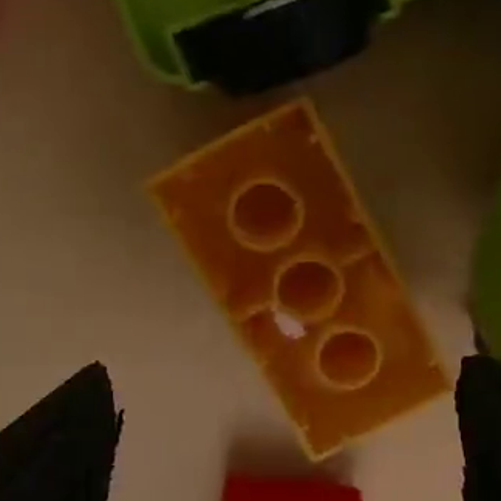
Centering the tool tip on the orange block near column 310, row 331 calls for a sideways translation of 4 mm to the right.
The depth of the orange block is 115 mm.
